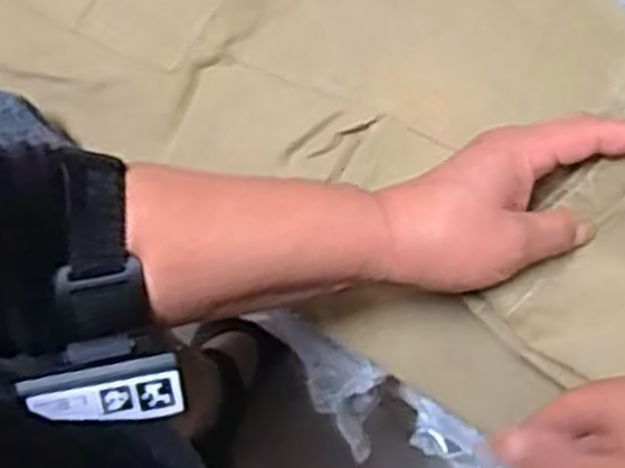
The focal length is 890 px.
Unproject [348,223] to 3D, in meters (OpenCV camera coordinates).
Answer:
(0.017, -0.004, 0.406)

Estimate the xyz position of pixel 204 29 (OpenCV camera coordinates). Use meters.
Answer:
(-0.068, -0.135, 0.623)

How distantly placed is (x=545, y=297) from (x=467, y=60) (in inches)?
7.92

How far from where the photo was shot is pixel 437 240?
15.94 inches

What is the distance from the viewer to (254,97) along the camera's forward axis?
23.43 inches

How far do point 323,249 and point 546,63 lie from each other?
239 mm

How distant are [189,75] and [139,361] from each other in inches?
9.96

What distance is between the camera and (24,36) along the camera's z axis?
26.22 inches

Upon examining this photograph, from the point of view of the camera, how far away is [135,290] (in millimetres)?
395

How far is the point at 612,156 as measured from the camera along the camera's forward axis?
0.424 m

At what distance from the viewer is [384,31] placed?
23.88 inches

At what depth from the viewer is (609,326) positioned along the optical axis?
0.435 m

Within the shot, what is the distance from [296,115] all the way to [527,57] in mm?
152

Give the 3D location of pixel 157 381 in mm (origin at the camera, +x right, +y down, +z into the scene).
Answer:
(-67, 66, 417)

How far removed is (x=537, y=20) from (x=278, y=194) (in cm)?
26.4

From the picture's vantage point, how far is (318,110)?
0.574 meters

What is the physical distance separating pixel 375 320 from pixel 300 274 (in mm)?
107

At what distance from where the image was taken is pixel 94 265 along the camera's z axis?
388 mm
